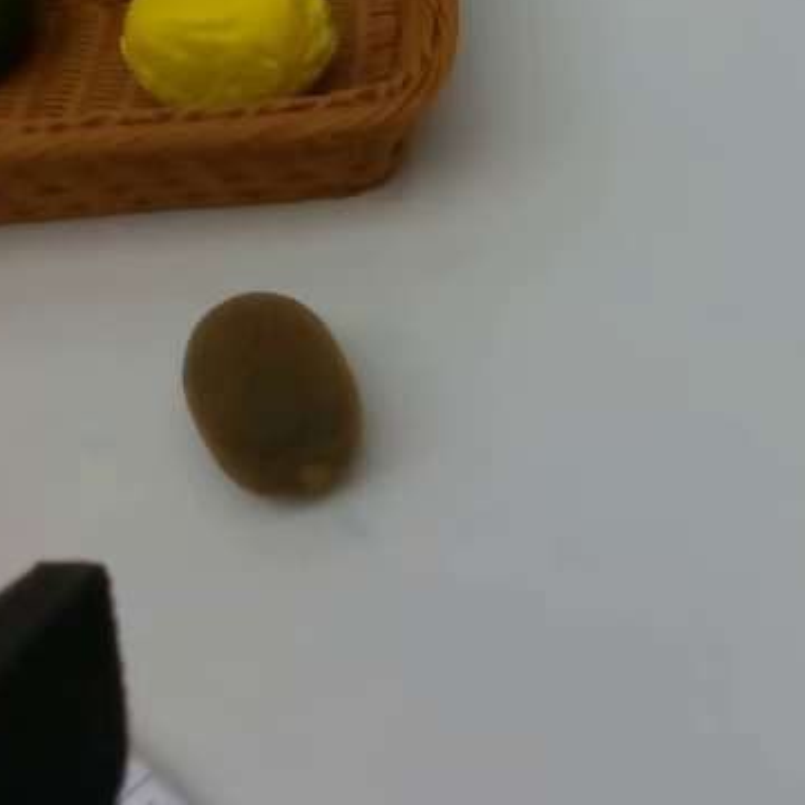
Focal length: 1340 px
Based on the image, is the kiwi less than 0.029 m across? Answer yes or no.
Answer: no
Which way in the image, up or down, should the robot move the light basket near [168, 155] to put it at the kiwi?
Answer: down
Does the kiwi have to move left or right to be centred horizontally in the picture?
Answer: right
